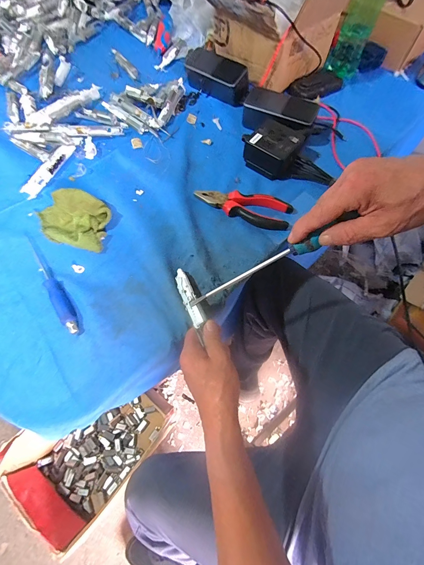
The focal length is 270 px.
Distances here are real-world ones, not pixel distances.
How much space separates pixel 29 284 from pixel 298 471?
1.559 ft

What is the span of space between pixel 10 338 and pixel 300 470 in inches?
17.56

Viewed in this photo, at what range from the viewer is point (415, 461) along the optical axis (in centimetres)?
26.4

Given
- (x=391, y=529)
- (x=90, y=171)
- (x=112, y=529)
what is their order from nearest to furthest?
(x=391, y=529) → (x=90, y=171) → (x=112, y=529)

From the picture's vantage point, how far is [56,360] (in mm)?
350

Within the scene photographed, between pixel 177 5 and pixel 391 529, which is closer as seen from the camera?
pixel 391 529

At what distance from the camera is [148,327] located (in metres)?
0.370

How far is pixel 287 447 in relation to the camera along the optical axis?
1.340ft

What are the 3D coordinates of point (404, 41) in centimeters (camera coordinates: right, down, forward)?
(40.5, -50.7, 56.8)

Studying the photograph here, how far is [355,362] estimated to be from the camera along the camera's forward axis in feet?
1.468

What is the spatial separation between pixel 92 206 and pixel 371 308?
40.08 inches

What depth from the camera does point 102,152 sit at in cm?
50.8

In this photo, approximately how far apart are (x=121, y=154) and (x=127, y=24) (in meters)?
0.442

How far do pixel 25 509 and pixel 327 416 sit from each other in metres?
0.791

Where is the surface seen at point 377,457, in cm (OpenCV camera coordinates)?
(18.3, 19.4, 29.7)

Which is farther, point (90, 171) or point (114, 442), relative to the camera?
point (114, 442)

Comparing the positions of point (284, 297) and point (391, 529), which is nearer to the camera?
point (391, 529)

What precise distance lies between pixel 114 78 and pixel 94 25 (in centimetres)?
20.6

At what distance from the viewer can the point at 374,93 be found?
22.64 inches

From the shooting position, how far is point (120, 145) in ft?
1.675

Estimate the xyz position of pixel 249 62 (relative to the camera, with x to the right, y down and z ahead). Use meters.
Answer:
(0.077, -0.450, 0.550)

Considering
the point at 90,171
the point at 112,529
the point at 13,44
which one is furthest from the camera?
the point at 112,529

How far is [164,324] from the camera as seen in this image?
371 millimetres
